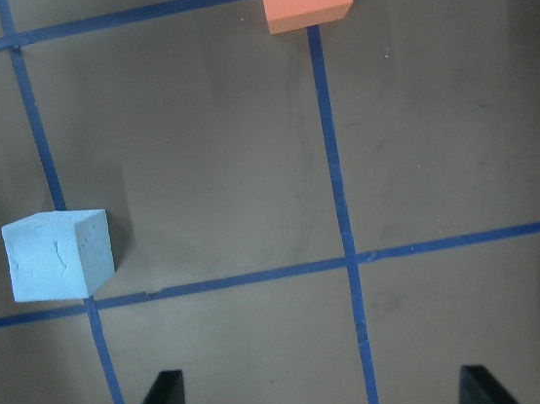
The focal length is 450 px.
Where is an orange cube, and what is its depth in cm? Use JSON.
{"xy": [295, 5], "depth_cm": 30.3}
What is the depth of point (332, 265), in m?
0.41
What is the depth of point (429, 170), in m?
0.39
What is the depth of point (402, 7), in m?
0.36
